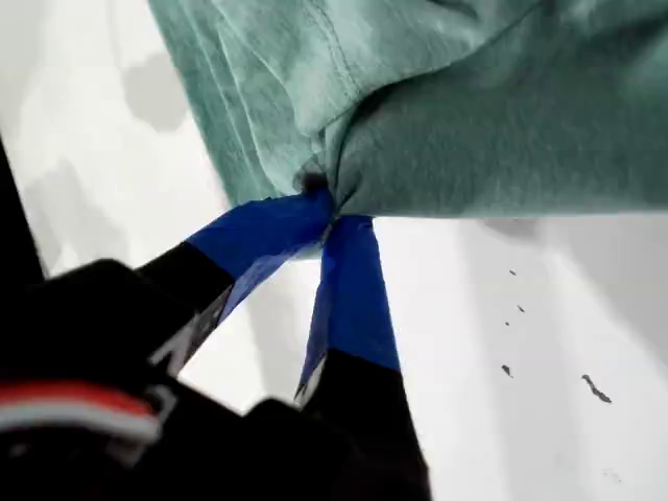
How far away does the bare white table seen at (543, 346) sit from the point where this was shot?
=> Roughly 20.7 cm.
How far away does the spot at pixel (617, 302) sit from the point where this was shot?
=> Roughly 18.1 cm.
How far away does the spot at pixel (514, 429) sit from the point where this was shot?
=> Roughly 23.2 cm.
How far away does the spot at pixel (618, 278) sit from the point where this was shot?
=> Roughly 17.8 cm.
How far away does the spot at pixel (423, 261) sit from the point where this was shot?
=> Roughly 23.6 cm.
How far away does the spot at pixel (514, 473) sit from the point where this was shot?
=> Roughly 24.1 cm.
